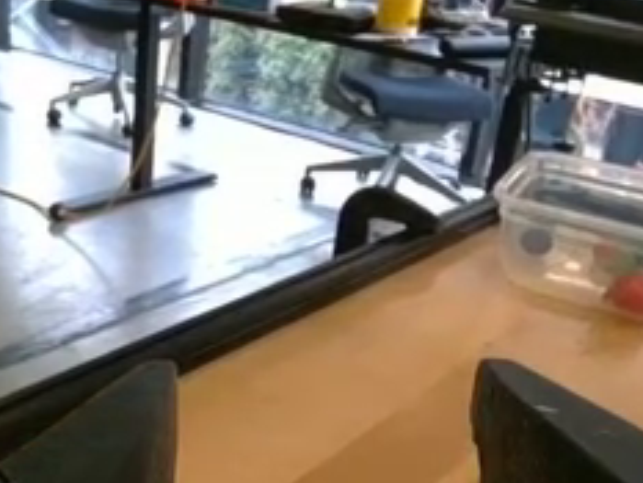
closer to viewer point (426,100) vs point (453,172)	point (426,100)
closer to viewer point (45,202) vs point (542,235)	point (542,235)
closer to viewer point (398,158) vs point (166,285)	point (166,285)
point (144,426) range from camera	8 centimetres
measured distance point (45,202) to point (144,426)	311 centimetres
